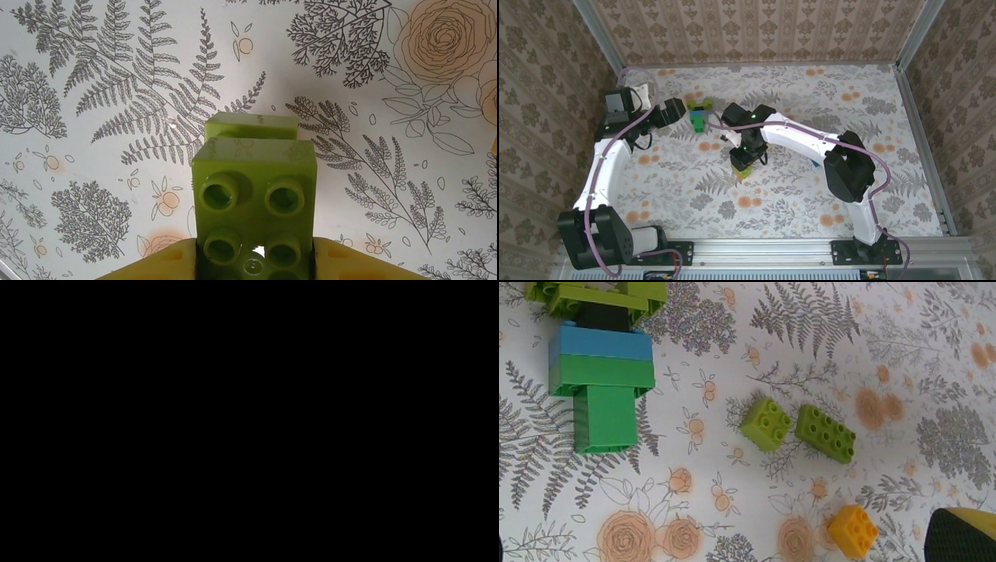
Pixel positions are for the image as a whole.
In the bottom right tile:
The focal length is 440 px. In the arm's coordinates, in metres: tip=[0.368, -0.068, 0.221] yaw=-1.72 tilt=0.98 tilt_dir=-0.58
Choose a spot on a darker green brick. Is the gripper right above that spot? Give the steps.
Darker green brick: at (825, 432)
Where the gripper would land: (527, 549)
Gap right in the picture ≈ 0.240 m
Gap up in the picture ≈ 0.097 m
Picture right, in the arm's axes = (cos(yaw), sin(yaw)) = (cos(-1.72), sin(-1.72)) = (-0.149, -0.989)
Picture up, in the arm's axes = (-sin(yaw), cos(yaw)) = (0.989, -0.149)
Move = gap right × picture right + gap up × picture up = 0.240 × (-0.149, -0.989) + 0.097 × (0.989, -0.149) = (0.060, -0.252) m
New position = tip + move = (0.368, -0.068) + (0.060, -0.252) = (0.428, -0.320) m
Distance to move = √(0.060² + (-0.252)²) = 0.259 m
Lined up (within 0.02 m)? 0.259 ≥ 0.02, so no
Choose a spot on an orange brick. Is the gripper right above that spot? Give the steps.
Orange brick: at (852, 529)
Where the gripper would land: (527, 549)
Gap right in the picture ≈ 0.253 m
Gap up in the picture ≈ 0.014 m
Picture right, in the arm's axes = (cos(yaw), sin(yaw)) = (cos(-1.72), sin(-1.72)) = (-0.149, -0.989)
Picture up, in the arm's axes = (-sin(yaw), cos(yaw)) = (0.989, -0.149)
Move = gap right × picture right + gap up × picture up = 0.253 × (-0.149, -0.989) + 0.014 × (0.989, -0.149) = (-0.024, -0.252) m
New position = tip + move = (0.368, -0.068) + (-0.024, -0.252) = (0.344, -0.320) m
Distance to move = √((-0.024)² + (-0.252)²) = 0.253 m
Lined up (within 0.02 m)? 0.253 ≥ 0.02, so no
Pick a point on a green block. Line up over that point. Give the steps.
Green block: at (599, 361)
Where the gripper would land: (527, 549)
Gap right in the picture ≈ 0.023 m
Gap up in the picture ≈ 0.112 m
Picture right, in the arm's axes = (cos(yaw), sin(yaw)) = (cos(-1.72), sin(-1.72)) = (-0.149, -0.989)
Picture up, in the arm's axes = (-sin(yaw), cos(yaw)) = (0.989, -0.149)
Move = gap right × picture right + gap up × picture up = 0.023 × (-0.149, -0.989) + 0.112 × (0.989, -0.149) = (0.107, -0.039) m
New position = tip + move = (0.368, -0.068) + (0.107, -0.039) = (0.475, -0.107) m
Distance to move = √(0.107² + (-0.039)²) = 0.114 m
Lined up before moving (within 0.02 m)? 0.114 ≥ 0.02, so no
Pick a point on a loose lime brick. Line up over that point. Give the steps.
Loose lime brick: at (766, 422)
Where the gripper would land: (527, 549)
Gap right in the picture ≈ 0.168 m
Gap up in the picture ≈ 0.095 m
Picture right, in the arm's axes = (cos(yaw), sin(yaw)) = (cos(-1.72), sin(-1.72)) = (-0.149, -0.989)
Picture up, in the arm's axes = (-sin(yaw), cos(yaw)) = (0.989, -0.149)
Move = gap right × picture right + gap up × picture up = 0.168 × (-0.149, -0.989) + 0.095 × (0.989, -0.149) = (0.069, -0.180) m
New position = tip + move = (0.368, -0.068) + (0.069, -0.180) = (0.437, -0.248) m
Distance to move = √(0.069² + (-0.180)²) = 0.193 m
Lined up before moving (within 0.02 m)? 0.193 ≥ 0.02, so no
